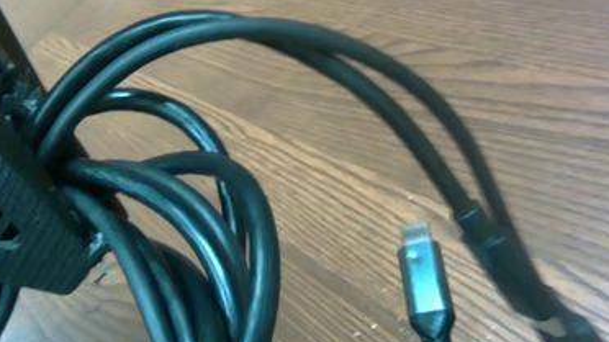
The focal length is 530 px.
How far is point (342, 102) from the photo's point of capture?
1.402ft

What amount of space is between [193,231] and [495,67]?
33.9 cm

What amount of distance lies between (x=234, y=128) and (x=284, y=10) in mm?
157

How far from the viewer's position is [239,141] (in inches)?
17.48

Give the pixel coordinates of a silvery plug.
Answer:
(423, 283)

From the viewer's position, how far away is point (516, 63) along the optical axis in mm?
386

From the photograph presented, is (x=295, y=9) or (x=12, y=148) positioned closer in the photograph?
(x=12, y=148)

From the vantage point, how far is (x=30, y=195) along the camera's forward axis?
95 mm

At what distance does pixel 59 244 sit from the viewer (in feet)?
0.327

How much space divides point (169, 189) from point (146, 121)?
0.443m

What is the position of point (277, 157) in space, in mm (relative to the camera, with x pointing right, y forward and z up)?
(-22, 416, 10)

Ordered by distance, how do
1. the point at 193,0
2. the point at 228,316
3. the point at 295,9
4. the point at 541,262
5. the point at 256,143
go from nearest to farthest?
the point at 228,316, the point at 541,262, the point at 256,143, the point at 295,9, the point at 193,0

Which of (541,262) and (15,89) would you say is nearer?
(15,89)

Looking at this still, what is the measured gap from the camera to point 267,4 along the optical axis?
568 millimetres

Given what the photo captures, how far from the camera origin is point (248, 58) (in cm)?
51.8

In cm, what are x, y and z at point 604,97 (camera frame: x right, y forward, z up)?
(17.6, 34.4, 4.3)

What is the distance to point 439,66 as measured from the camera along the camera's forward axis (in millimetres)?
412

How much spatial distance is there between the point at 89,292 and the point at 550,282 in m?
0.319
